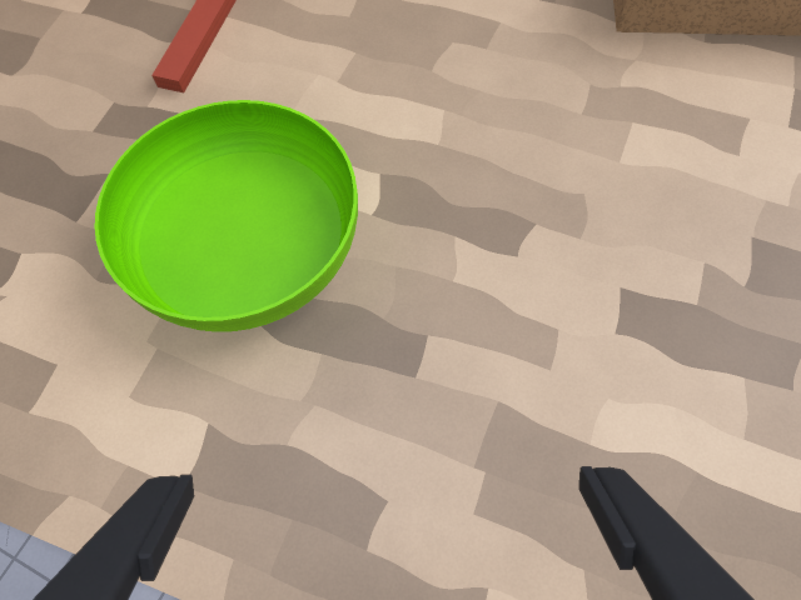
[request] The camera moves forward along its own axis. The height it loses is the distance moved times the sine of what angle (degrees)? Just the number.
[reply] 64
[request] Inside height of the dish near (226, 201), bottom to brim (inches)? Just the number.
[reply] 0.7
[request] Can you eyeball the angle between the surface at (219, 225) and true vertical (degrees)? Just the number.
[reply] 90
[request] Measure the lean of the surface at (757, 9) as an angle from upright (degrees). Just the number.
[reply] 0
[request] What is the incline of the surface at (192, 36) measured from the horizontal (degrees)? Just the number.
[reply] 0
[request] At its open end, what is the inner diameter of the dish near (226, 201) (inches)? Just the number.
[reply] 2.9
